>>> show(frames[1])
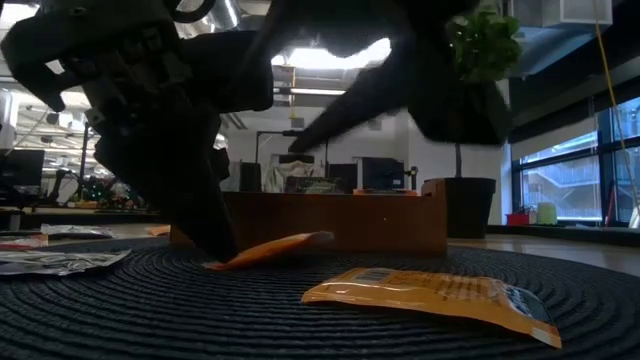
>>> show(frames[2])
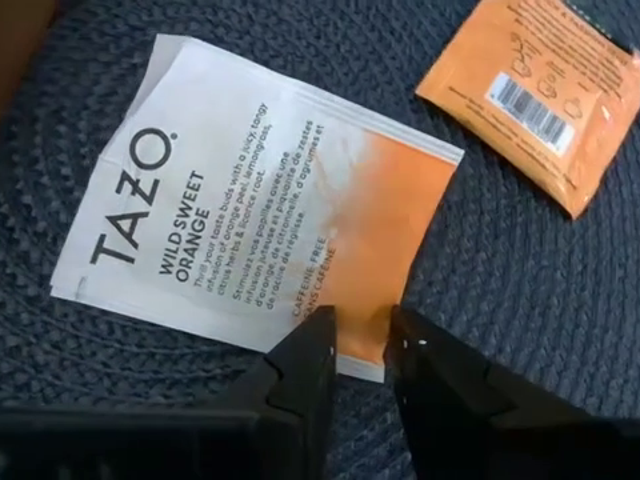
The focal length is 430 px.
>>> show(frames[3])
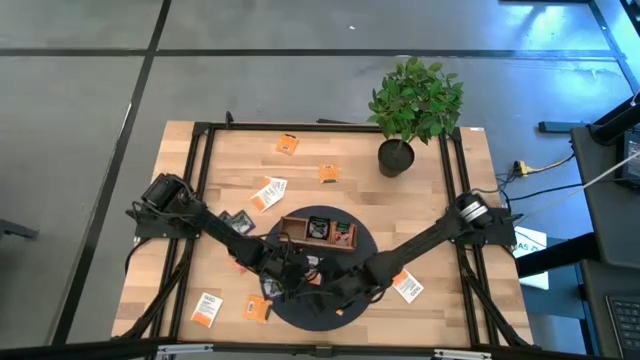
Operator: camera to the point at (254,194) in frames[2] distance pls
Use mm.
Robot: It's roughly 114 mm from the lens.
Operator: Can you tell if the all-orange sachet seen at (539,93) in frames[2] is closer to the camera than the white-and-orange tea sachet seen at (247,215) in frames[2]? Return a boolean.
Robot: false
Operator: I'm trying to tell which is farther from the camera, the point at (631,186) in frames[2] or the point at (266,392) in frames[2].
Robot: I'd go with the point at (631,186) in frames[2].
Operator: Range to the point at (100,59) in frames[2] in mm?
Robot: Around 119 mm.
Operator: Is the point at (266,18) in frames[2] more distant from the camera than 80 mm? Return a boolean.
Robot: true
